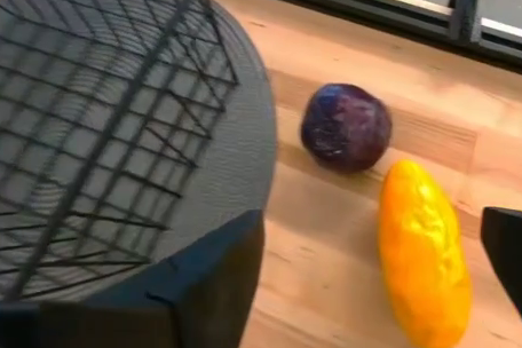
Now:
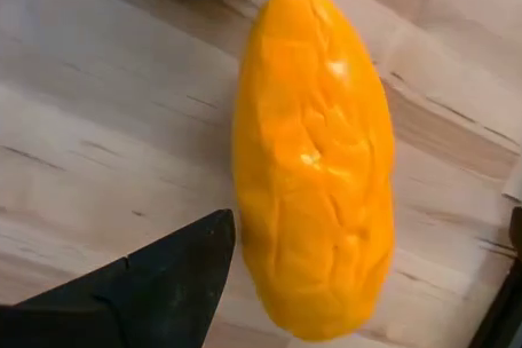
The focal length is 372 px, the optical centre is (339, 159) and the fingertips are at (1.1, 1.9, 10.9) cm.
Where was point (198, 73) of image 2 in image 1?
[358, 209]
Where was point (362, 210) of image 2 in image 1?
[445, 253]
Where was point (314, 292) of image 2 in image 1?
[427, 291]
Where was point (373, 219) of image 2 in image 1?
[452, 258]
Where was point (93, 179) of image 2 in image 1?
[303, 267]
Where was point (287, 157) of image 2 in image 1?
[406, 225]
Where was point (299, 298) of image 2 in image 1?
[420, 295]
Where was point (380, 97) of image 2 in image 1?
[448, 204]
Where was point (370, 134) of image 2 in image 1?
[444, 218]
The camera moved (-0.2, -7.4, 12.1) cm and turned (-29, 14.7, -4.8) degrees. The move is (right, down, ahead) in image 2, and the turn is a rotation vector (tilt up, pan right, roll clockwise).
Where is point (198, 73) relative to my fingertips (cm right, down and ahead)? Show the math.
Match in image 1: (358, 209)
Lens distortion: small
With the camera's turn undone = (358, 209) rotated by (29, -14.7, 4.8) degrees = (261, 9)
Shift in y = 9 - 73 = -64 px
Pixels from centre = 9 - 159 = -150 px
Depth = (focal length * move down - pixels from centre * move ahead) / shift = (372 * (-7.4) - (-150) * 12.1) / (-64) = (-2752.8 - (-1815)) / (-64) = -937.8 / (-64) = 14.7 cm
Right of the camera = (x - centre x) * depth / focal length = (198 - 339) * 14.7 / 372 = -5.6 cm
Down from the camera = (y - centre y) * depth / focal length = (73 - 159) * 14.7 / 372 = -3.4 cm
From the fingertips = (right, down, depth) - fingertips = (-5.6, -3.4, 14.7) - (1.1, 1.9, 10.9) = (-6.7, -5.3, 3.8) cm
Between the fingers? no
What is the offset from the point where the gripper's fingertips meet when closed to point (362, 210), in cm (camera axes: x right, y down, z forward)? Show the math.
Match in image 1: (445, 253)
Lens distortion: small
With the camera's turn undone = (445, 253) rotated by (29, -14.7, 4.8) degrees = (345, 64)
Shift in y = 64 - 210 = -146 px
Pixels from centre = 64 - 159 = -95 px
Depth = (focal length * move down - pixels from centre * move ahead) / shift = (372 * (-7.4) - (-95) * 12.1) / (-146) = (-2752.8 - (-1149.5)) / (-146) = -1603.3 / (-146) = 11.0 cm
Right of the camera = (x - centre x) * depth / focal length = (362 - 339) * 11.0 / 372 = 0.7 cm
Down from the camera = (y - centre y) * depth / focal length = (210 - 159) * 11.0 / 372 = 1.5 cm
From the fingertips = (right, down, depth) - fingertips = (0.7, 1.5, 11.0) - (1.1, 1.9, 10.9) = (-0.4, -0.4, 0.1) cm
Between the fingers? yes
